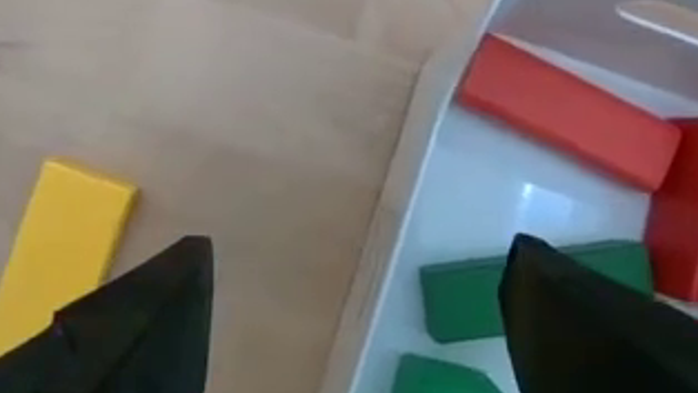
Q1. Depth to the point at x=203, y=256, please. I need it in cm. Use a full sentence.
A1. Relative to the camera, the point at x=203, y=256 sits at a depth of 9.6 cm.

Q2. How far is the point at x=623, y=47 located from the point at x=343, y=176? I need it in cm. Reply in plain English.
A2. Straight-line distance, the point at x=623, y=47 to the point at x=343, y=176: 9.9 cm.

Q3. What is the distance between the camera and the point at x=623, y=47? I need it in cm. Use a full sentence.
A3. The range from the camera to the point at x=623, y=47 is 22.8 cm.

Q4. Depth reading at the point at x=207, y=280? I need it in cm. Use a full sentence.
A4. The distance from the camera to the point at x=207, y=280 is 9.5 cm.

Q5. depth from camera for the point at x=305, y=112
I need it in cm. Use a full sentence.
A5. The range from the camera to the point at x=305, y=112 is 24.5 cm.

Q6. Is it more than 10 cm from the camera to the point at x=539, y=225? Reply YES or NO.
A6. YES

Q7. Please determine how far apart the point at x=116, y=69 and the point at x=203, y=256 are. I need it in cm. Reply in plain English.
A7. Straight-line distance, the point at x=116, y=69 to the point at x=203, y=256: 15.7 cm.

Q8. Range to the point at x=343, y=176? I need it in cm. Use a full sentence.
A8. The scene depth at the point at x=343, y=176 is 24.9 cm.

